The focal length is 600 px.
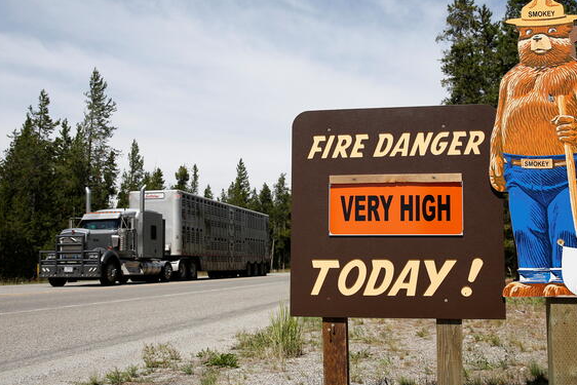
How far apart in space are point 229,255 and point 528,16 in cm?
3194

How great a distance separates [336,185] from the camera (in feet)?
15.8

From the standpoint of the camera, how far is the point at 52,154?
63.5 metres

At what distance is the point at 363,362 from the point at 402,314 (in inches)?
108

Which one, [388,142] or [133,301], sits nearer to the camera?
[388,142]

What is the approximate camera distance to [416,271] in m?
4.60

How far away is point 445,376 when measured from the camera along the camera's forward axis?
442cm

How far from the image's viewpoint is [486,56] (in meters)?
28.8

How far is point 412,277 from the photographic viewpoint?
4.59 m

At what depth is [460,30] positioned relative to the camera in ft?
113

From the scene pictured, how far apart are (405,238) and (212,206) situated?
28534 mm

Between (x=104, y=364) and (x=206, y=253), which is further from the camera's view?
(x=206, y=253)

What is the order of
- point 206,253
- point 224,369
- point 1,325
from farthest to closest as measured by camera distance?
1. point 206,253
2. point 1,325
3. point 224,369

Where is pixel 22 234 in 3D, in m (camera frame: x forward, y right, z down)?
(44.33, -19.16, 3.04)

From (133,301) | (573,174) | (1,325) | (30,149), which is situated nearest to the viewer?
(573,174)

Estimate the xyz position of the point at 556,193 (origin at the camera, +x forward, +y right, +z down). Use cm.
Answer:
(450, 206, 1)

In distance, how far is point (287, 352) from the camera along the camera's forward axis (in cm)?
761

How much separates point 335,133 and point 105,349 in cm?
556

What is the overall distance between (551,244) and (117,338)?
736cm

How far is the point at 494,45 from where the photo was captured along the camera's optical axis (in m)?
29.4

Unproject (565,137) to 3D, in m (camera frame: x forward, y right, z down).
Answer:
(4.46, 2.10, -0.42)

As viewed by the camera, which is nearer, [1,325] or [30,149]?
[1,325]

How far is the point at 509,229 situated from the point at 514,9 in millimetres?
8213
